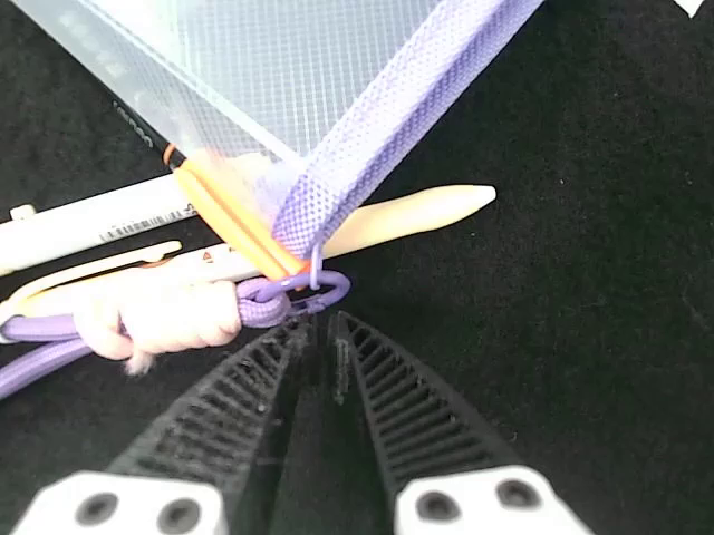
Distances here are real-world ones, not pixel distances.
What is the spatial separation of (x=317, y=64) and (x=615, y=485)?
14.4 centimetres

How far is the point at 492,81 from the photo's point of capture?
15.2 centimetres

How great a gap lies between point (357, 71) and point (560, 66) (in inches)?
2.44

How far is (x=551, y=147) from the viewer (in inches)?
5.88

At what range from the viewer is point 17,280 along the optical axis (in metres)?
0.137

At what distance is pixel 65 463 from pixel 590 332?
146 mm

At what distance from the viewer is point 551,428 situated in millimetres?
139

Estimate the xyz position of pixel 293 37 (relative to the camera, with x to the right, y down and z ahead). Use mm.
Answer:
(-17, -65, 147)

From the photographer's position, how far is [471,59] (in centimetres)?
12.2

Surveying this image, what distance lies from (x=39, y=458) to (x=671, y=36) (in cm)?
21.9

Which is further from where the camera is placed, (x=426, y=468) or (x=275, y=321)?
(x=275, y=321)

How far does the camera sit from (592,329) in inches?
5.65

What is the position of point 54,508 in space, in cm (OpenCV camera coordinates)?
(-4.3, 3.6, 7.4)

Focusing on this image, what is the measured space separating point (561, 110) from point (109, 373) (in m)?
0.149

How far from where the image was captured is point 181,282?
13.1cm

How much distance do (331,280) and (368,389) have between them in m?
0.037

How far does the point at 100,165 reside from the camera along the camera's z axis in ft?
0.467

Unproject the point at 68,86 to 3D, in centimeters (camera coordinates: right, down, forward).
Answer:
(-8.1, -5.0, 14.5)

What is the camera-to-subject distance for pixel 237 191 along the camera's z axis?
5.03 inches

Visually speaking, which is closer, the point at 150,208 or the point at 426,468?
the point at 426,468

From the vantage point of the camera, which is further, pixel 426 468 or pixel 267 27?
pixel 267 27
